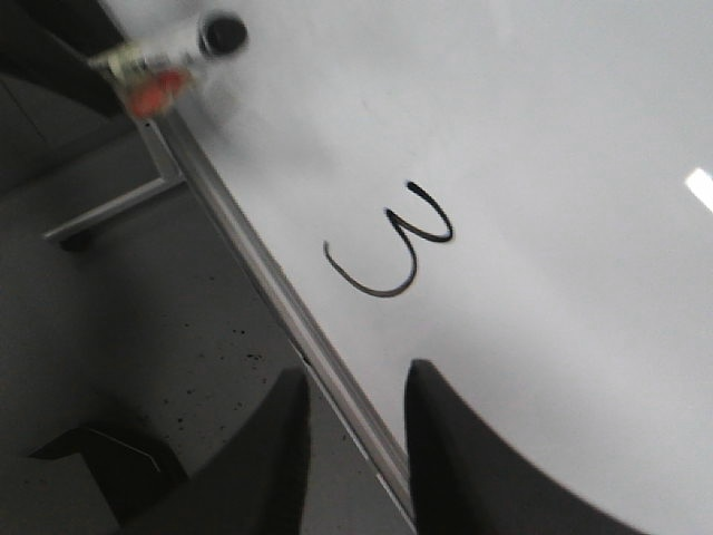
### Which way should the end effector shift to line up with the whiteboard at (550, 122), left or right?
right

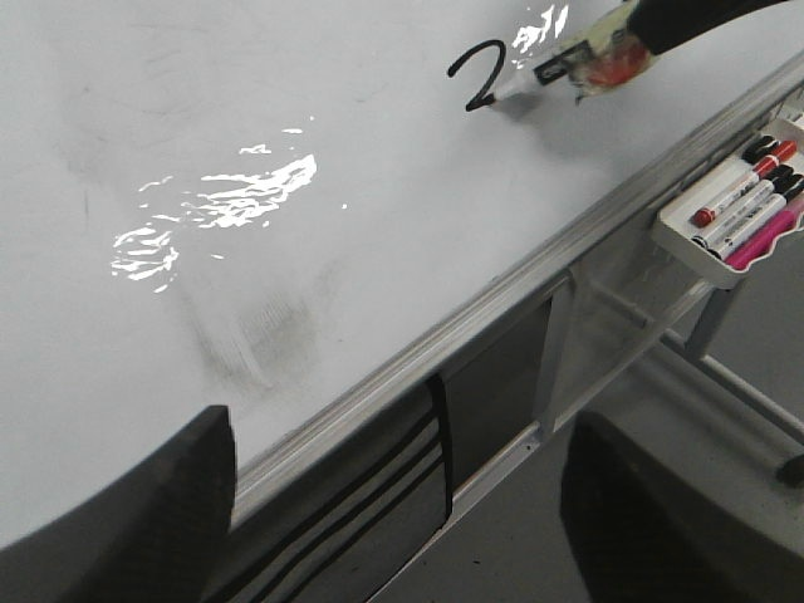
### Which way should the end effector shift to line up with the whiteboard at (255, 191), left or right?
left

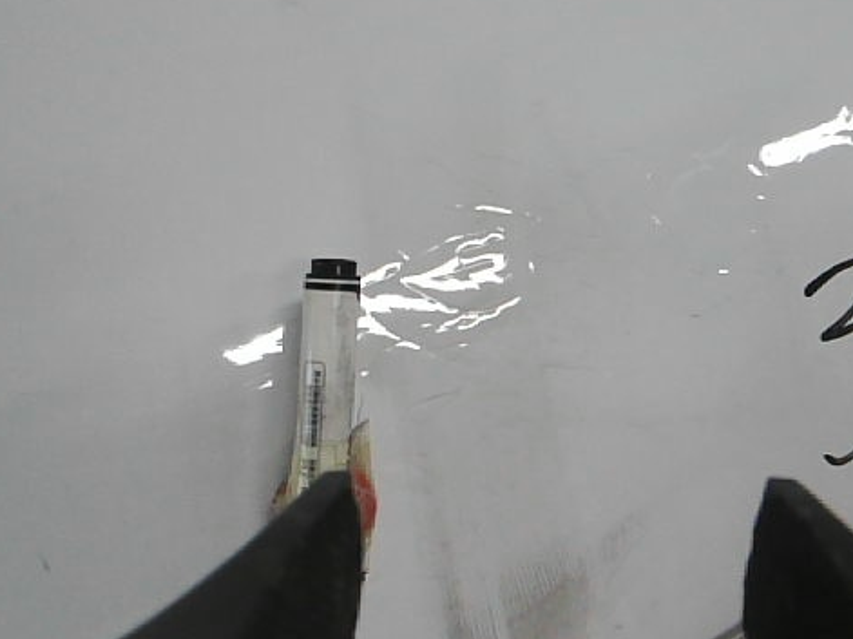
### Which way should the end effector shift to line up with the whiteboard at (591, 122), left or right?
right

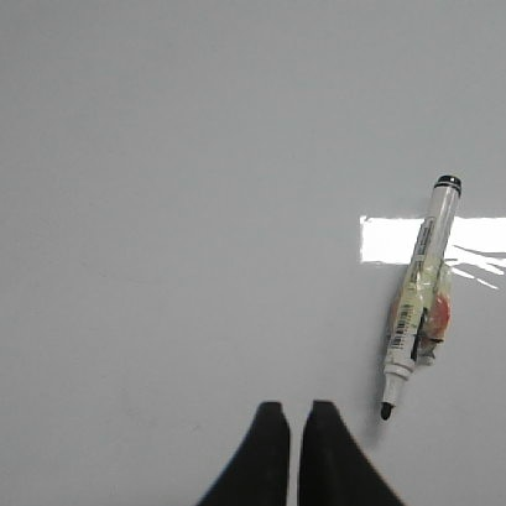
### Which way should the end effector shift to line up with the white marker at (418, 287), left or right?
right

